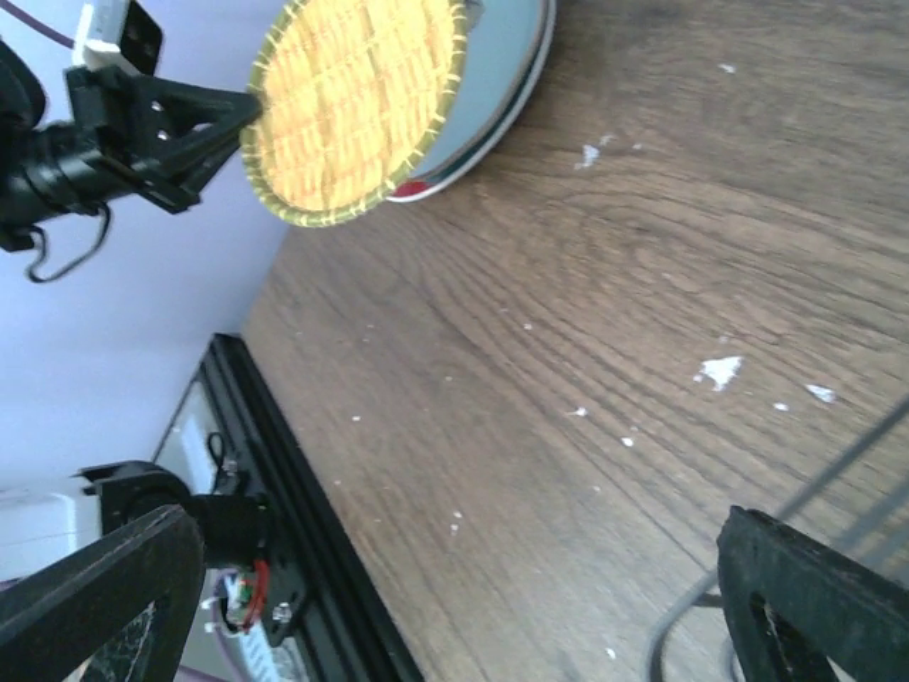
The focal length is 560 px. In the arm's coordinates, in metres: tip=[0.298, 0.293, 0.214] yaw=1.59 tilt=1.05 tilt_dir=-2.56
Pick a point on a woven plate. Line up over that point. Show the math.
Woven plate: pixel (355, 81)
Going straight down, the gripper lands at: (785, 555)
Offset right in the picture ≈ -0.155 m
Offset up in the picture ≈ 0.273 m
Picture right, in the arm's axes = (cos(yaw), sin(yaw)) = (cos(1.59), sin(1.59)) = (-0.019, 1.000)
Picture up, in the arm's axes = (-sin(yaw), cos(yaw)) = (-1.000, -0.019)
Move = offset right * picture right + offset up * picture up = -0.155 * (-0.019, 1.000) + 0.273 * (-1.000, -0.019) = (-0.270, -0.160) m
Goal = tip + move = (0.298, 0.293) + (-0.270, -0.160) = (0.028, 0.133) m
Distance to move = sqrt((-0.270)^2 + (-0.160)^2) = 0.314 m
Lined up before the move (within 0.02 m)? 0.314 >= 0.02, so no
